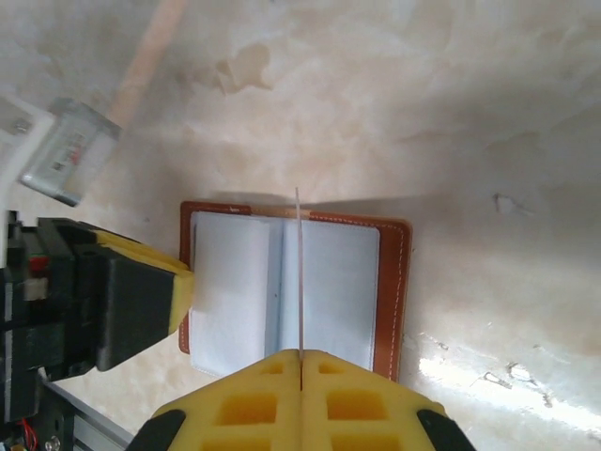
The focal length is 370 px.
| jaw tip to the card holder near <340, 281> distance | 10.0 cm |
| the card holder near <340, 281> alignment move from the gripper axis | right 2.0 cm, then down 3.5 cm |
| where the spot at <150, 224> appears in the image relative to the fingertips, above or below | above |
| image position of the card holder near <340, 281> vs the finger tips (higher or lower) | higher |
